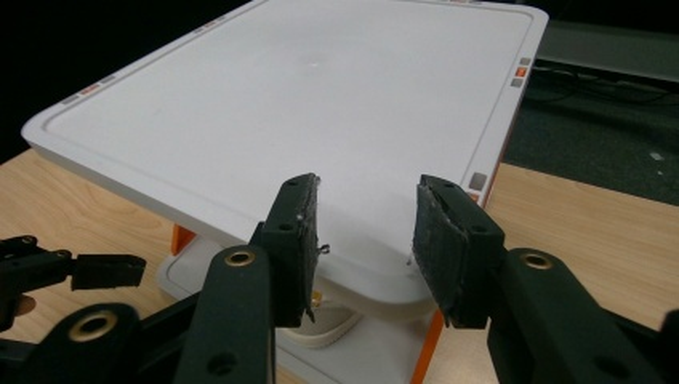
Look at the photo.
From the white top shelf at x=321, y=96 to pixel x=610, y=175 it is 135 centimeters.
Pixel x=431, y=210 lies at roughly 9 centimeters from the camera.
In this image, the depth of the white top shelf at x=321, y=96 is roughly 21 centimeters.
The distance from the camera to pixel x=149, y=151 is 18 centimeters.
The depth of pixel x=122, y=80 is 24 centimeters.
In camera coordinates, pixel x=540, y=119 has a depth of 143 centimeters.
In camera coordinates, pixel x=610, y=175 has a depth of 117 centimeters.
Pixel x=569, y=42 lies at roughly 133 centimeters from the camera.
